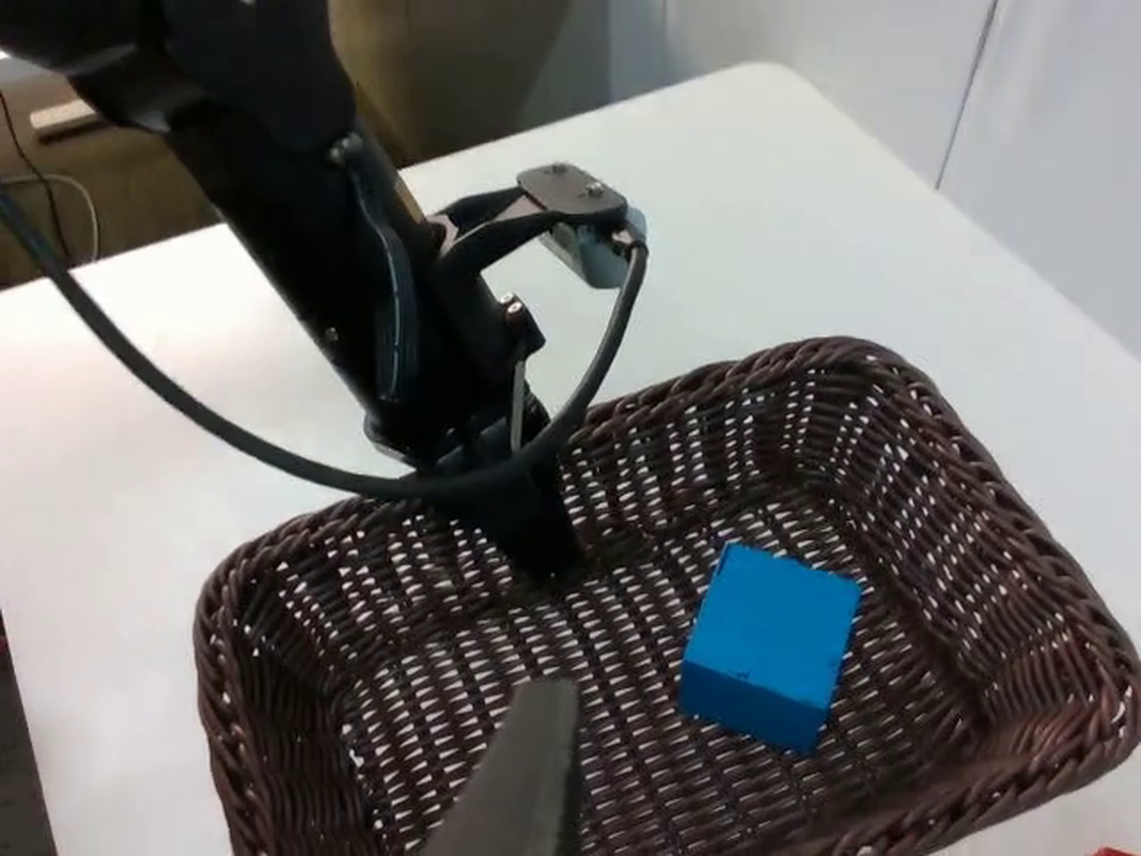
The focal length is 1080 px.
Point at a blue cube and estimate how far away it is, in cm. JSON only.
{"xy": [767, 646], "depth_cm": 48.1}
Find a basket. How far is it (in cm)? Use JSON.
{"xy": [366, 633], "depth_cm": 53.1}
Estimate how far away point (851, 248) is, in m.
0.789
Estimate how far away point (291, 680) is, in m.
0.497
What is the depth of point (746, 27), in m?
0.973
